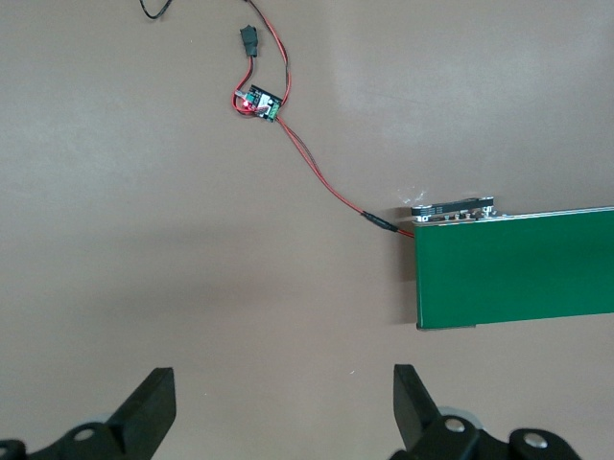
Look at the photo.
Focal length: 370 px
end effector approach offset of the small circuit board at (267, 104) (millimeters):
382
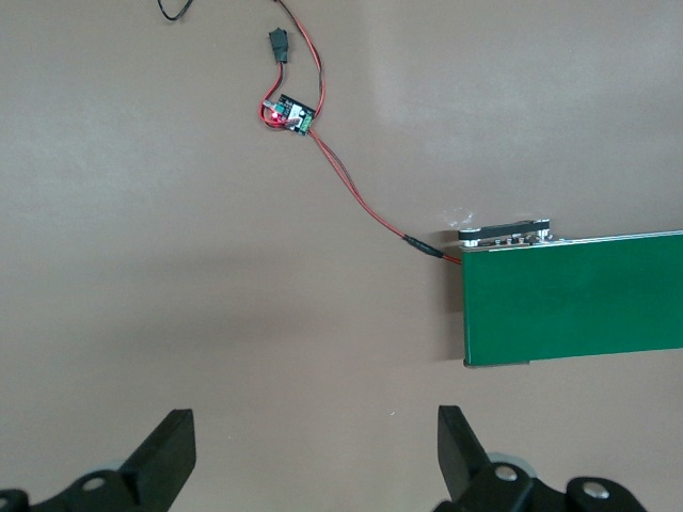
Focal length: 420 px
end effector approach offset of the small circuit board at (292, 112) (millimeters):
383
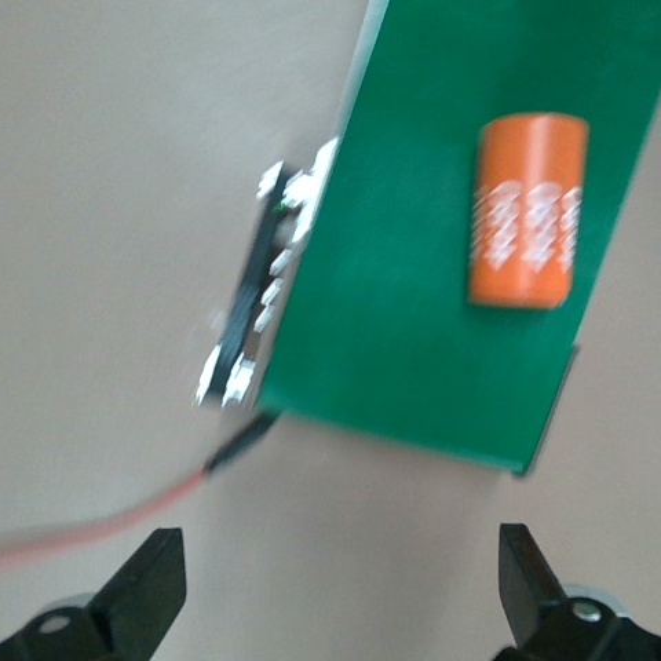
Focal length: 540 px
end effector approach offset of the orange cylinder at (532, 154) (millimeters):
86
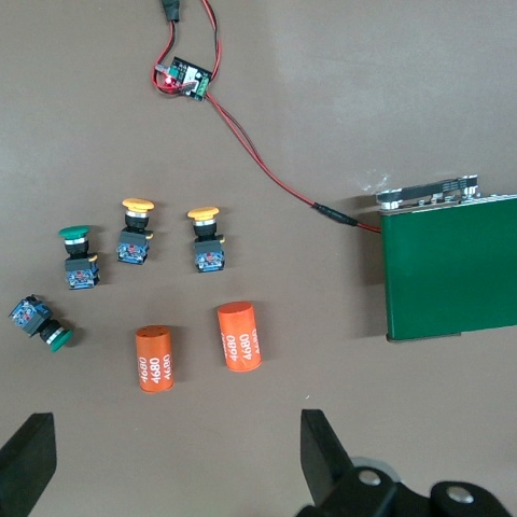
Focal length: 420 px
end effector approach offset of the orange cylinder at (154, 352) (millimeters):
365
